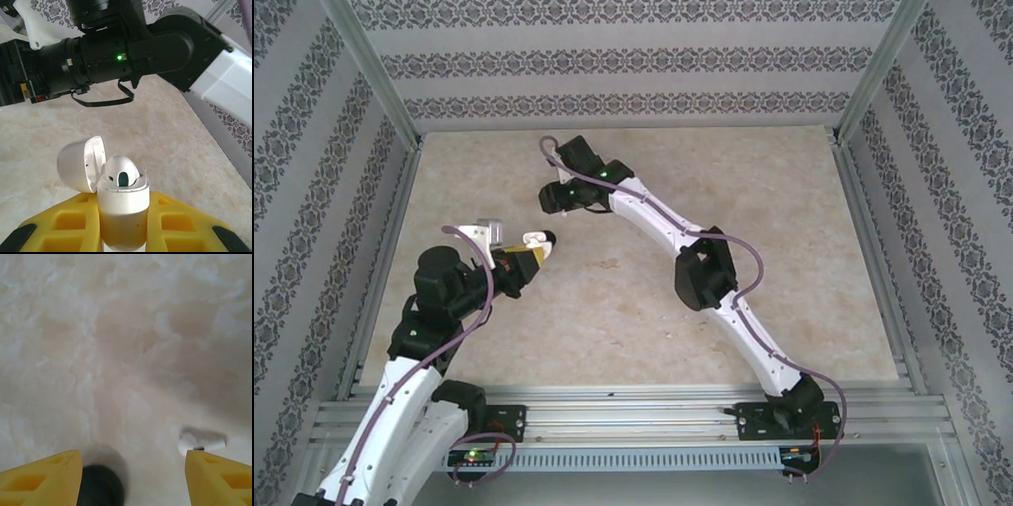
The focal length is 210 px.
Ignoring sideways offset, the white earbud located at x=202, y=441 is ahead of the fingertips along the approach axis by five centimetres.
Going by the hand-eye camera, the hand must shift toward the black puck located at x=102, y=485 down.
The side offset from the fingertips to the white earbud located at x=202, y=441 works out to five centimetres to the right.
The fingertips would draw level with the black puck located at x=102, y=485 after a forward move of four centimetres.
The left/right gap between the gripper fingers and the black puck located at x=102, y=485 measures two centimetres to the left.
